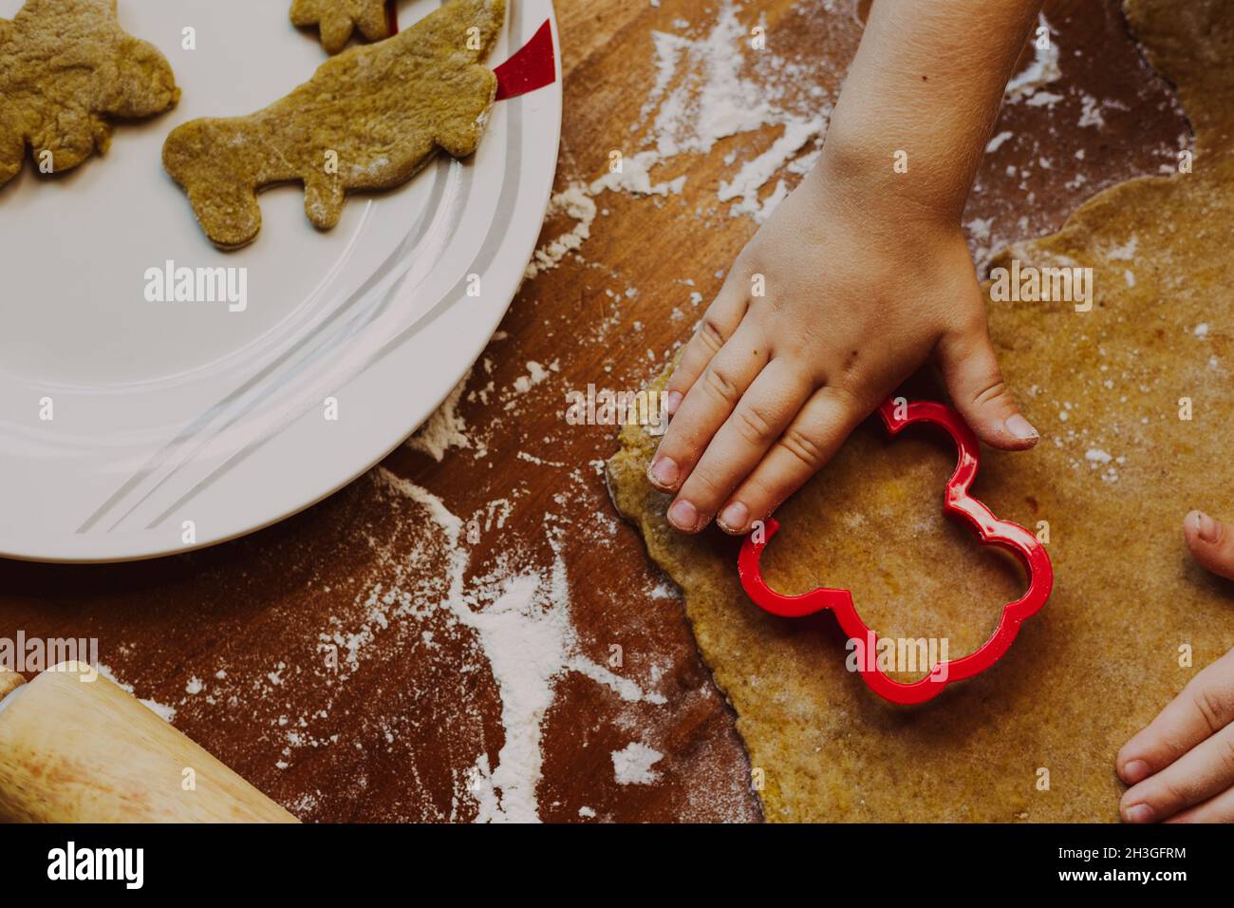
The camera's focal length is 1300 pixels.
Query: How much distance lies between the red cookie cutter at [951, 504] and the spot at [247, 294], point to point? Roughly is fine. Tell me briefly.
Result: It comes to 240 mm.
Query: distance from camera to the red cookie cutter at [951, 504]? Roughly is fine. Tell me briefly.
Result: Around 413 mm.
Query: From this vantage point, how far off is the spot at [794, 94]? Roughly is fine. Tell me briefly.
Result: Roughly 459 mm from the viewpoint.
Query: Guess how far the spot at [247, 294] is from the lens. Roughly is fine. Tell me briefly.
Result: I'd estimate 429 mm.
Query: I want to know how far the spot at [999, 53] is from the spot at [139, 314]. Roughly is fine. Tell me briefly.
Result: Straight line: 290 mm.
Query: How far is the spot at [999, 53] from where the picture was taken? Roughly is fine. Tell me briefly.
Result: 408 mm, roughly.
Query: What is the distance between the camera and the spot at [139, 314]? Roughly is fine. Tell me briefly.
Result: That's 427 mm.
